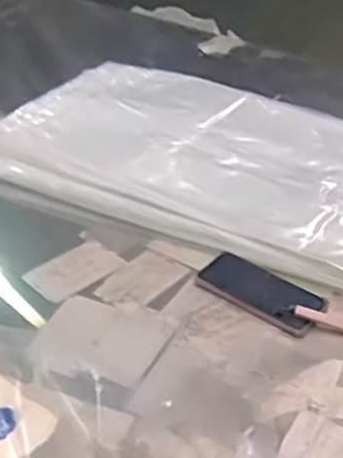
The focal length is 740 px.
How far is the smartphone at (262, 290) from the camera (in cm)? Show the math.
Edge pixels: (202, 268), (313, 324)
Actual size across the line of sight ≈ 16.6 cm
Size in the image = √((313 - 202)² + (324 - 268)²) = 124 px
Depth = focal length × actual size / size in the image = 740 × 16.6 / 124 = 99.1 cm
